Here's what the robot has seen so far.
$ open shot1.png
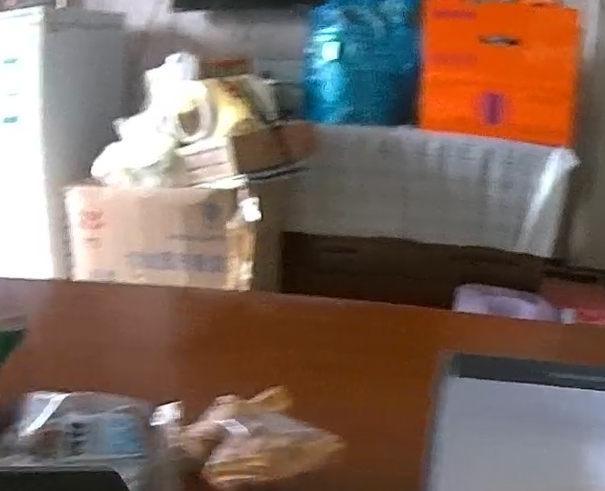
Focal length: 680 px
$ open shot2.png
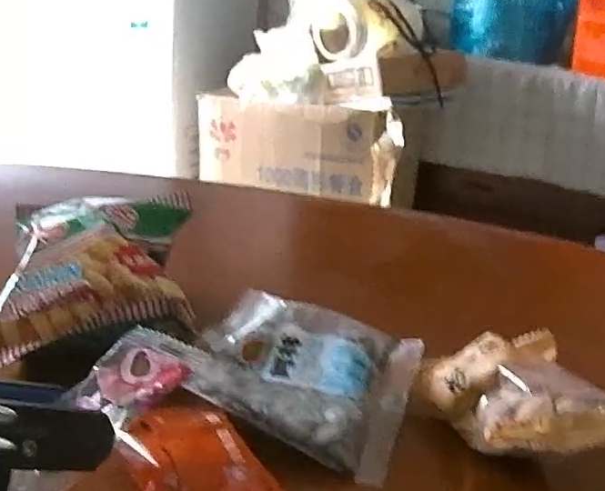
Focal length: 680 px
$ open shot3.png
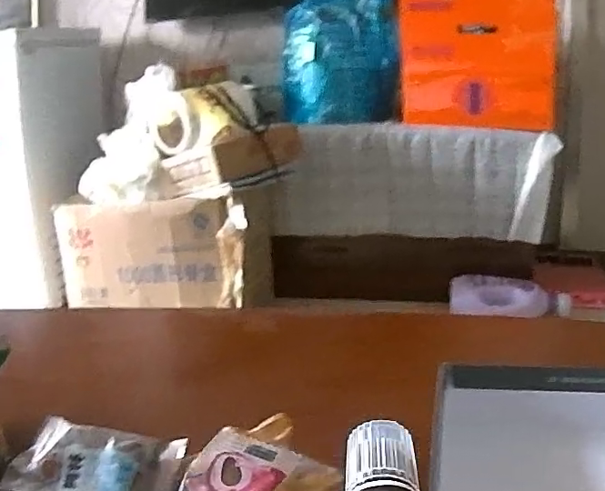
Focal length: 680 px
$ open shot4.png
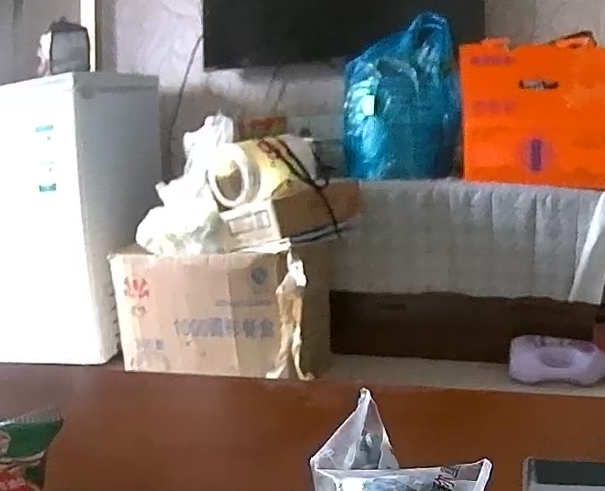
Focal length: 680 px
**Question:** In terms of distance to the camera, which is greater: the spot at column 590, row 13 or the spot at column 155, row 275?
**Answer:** the spot at column 590, row 13

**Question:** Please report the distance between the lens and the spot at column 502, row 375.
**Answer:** 1.70 m

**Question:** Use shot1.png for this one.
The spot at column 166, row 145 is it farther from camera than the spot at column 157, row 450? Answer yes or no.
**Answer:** yes

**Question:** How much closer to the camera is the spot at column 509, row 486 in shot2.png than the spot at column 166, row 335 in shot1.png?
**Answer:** 0.28 m

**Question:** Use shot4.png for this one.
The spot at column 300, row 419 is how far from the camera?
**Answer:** 0.50 m

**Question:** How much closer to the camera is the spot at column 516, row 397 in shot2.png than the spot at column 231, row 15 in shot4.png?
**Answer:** 1.98 m

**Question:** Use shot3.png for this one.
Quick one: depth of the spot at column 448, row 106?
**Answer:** 1.77 m

